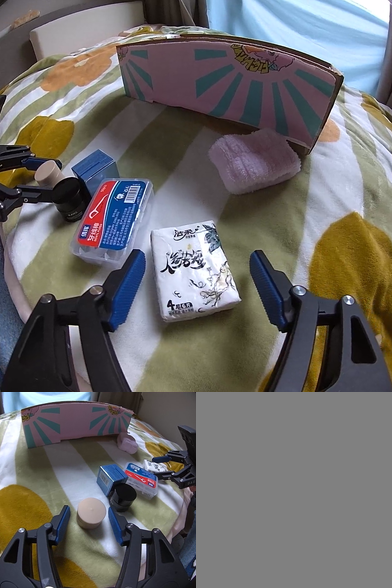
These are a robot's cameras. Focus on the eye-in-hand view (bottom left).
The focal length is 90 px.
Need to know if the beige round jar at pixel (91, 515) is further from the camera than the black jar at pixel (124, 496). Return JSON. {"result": false}
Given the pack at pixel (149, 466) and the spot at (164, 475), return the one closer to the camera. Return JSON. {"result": "spot at (164, 475)"}
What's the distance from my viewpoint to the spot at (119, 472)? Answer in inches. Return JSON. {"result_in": 6}
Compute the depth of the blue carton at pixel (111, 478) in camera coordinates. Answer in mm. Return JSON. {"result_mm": 132}
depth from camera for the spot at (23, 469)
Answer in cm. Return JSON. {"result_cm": 13}
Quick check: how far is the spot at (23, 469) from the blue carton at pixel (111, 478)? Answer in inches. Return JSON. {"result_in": 6}
